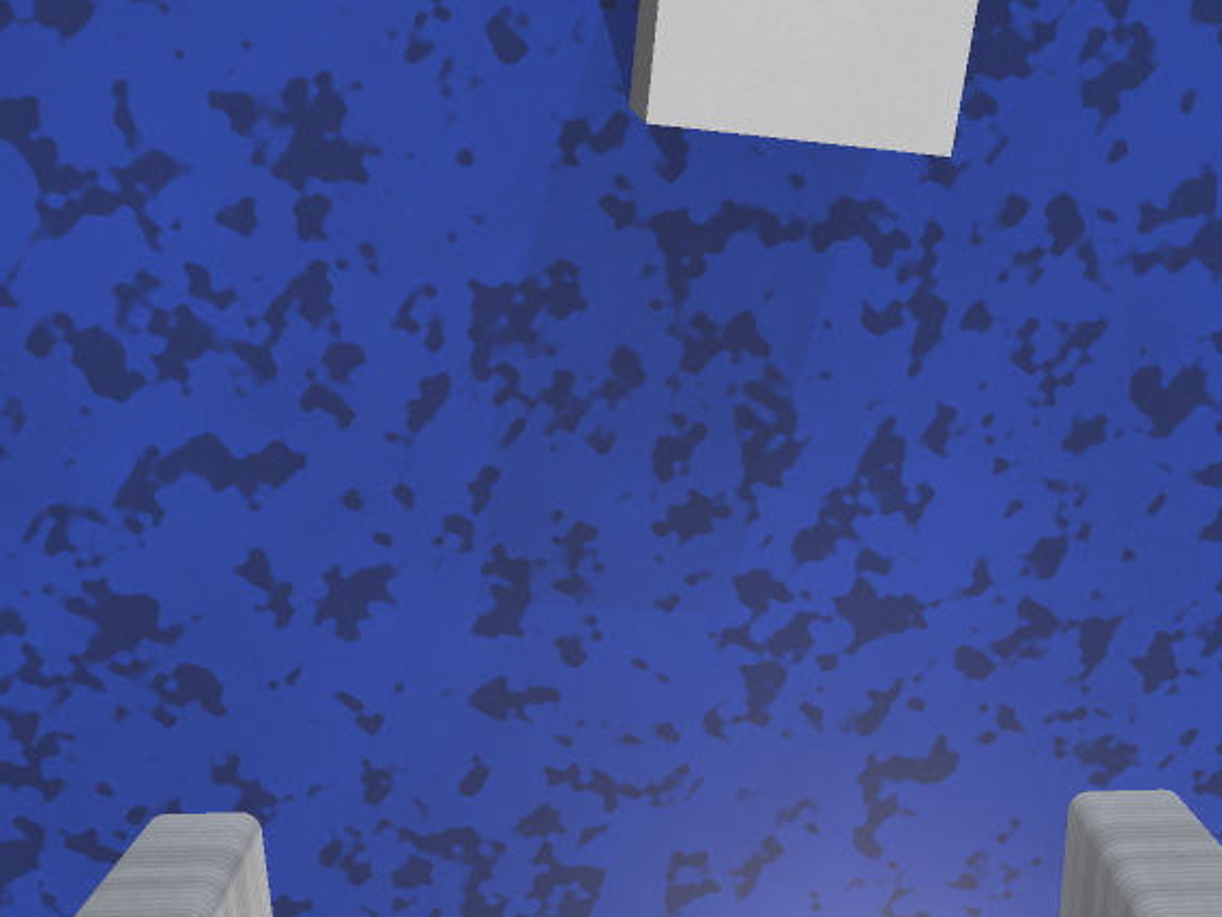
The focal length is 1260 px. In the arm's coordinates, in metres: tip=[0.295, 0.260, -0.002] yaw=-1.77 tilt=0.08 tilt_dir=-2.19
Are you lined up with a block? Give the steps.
Block: pixel (808, 33)
Spot straight below the gripper: (623, 550)
Error right in the image ≈ 0.018 m
Error up in the image ≈ 0.071 m
Image right, in the arm's axes = (cos(yaw), sin(yaw)) = (cos(-1.77), sin(-1.77)) = (-0.198, -0.980)
Image up, in the arm's axes = (-sin(yaw), cos(yaw)) = (0.980, -0.198)
Move = error right × image right + error up × image up = 0.018 × (-0.198, -0.980) + 0.071 × (0.980, -0.198) = (0.066, -0.032) m
Goal = tip + move = (0.295, 0.260) + (0.066, -0.032) = (0.361, 0.228) m
Length of the move = √(0.066² + (-0.032)²) = 0.073 m
Lined up (within 0.02 m)? 0.073 ≥ 0.02, so no
